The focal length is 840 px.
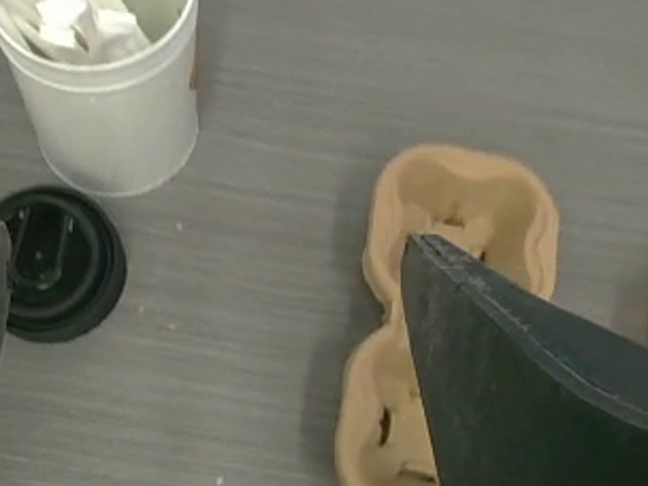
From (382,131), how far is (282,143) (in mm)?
68

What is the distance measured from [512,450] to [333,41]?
1.666 feet

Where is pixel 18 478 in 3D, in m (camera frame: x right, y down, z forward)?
(-0.169, 0.130, 0.457)

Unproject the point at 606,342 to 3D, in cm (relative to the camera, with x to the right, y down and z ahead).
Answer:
(3.1, 1.1, 10.0)

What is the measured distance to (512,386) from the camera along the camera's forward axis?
0.334ft

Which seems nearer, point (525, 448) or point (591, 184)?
point (525, 448)

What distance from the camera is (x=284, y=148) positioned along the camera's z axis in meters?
0.549

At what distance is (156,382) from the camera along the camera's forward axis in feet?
1.595

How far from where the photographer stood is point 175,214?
0.522 meters

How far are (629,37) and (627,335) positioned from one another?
221 millimetres

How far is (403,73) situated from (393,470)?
26.5 cm

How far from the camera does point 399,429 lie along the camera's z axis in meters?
0.481

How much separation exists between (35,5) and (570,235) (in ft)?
1.178

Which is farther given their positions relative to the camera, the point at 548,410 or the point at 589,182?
the point at 589,182

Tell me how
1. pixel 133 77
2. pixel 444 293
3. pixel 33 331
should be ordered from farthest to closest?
pixel 33 331, pixel 133 77, pixel 444 293

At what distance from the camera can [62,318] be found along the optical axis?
0.459 m

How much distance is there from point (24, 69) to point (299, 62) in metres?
0.226

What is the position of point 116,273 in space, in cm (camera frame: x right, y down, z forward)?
(-12.1, 1.8, 47.8)

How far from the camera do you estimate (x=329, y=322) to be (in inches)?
20.22

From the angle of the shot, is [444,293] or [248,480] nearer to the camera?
[444,293]

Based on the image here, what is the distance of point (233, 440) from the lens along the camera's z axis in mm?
483

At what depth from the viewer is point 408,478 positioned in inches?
18.21

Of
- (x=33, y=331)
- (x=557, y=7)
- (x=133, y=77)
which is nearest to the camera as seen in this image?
(x=133, y=77)
